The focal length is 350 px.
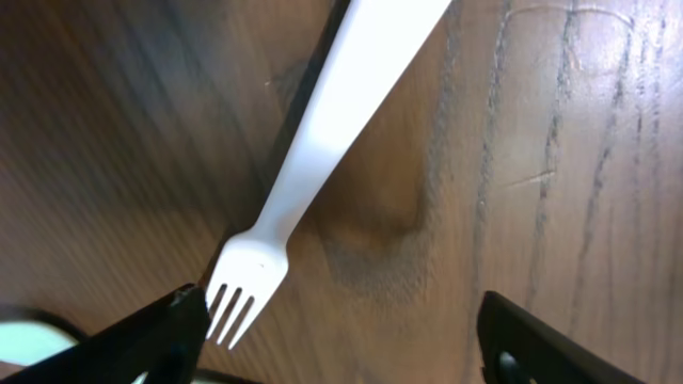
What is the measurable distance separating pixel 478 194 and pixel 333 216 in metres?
0.050

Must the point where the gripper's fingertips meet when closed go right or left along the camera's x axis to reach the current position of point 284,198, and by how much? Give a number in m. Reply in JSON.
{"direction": "left", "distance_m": 0.019}

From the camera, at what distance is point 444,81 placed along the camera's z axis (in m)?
0.099

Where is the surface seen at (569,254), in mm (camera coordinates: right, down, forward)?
(81, 22, 120)

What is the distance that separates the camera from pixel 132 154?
122 millimetres

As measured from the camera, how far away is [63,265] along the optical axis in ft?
0.497

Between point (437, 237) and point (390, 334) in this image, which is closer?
point (437, 237)

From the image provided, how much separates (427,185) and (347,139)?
1.21 inches

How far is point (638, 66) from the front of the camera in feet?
0.300

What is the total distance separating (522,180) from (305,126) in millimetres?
71

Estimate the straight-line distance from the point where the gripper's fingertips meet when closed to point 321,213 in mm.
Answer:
40

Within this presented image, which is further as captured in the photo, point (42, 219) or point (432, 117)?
point (42, 219)

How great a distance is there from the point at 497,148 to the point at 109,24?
123mm

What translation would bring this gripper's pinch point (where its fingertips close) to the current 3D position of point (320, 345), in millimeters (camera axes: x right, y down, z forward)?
(-8, 35, 61)

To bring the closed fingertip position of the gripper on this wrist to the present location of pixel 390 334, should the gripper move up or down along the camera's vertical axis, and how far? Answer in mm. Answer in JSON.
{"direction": "down", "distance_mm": 27}

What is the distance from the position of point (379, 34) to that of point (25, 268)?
183 millimetres

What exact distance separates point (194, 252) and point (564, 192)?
136mm

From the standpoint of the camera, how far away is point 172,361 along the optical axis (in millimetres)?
81

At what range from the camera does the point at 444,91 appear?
100 millimetres

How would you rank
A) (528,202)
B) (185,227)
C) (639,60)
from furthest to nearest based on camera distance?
(185,227), (528,202), (639,60)

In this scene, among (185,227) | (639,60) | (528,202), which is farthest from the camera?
(185,227)

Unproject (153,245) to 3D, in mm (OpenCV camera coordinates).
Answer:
(-75, 23, 140)

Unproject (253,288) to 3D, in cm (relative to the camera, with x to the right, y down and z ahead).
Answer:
(-3.5, 4.0, 14.1)

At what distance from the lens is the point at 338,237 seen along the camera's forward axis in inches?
5.03

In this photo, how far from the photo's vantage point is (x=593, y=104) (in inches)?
3.82

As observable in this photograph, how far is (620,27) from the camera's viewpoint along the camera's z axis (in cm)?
8.8

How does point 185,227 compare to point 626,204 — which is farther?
point 185,227
